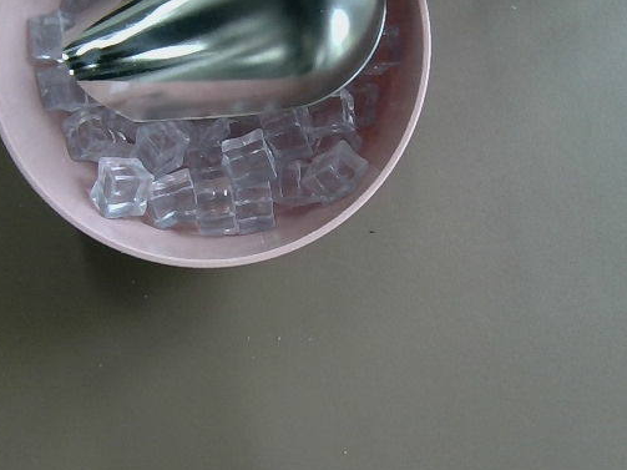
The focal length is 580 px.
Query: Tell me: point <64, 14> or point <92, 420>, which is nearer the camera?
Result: point <64, 14>
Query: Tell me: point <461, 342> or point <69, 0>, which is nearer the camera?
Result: point <69, 0>
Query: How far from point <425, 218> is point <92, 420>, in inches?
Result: 9.3
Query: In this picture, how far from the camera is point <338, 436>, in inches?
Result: 13.7
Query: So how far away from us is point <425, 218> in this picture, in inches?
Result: 13.9
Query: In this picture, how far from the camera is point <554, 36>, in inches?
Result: 14.1
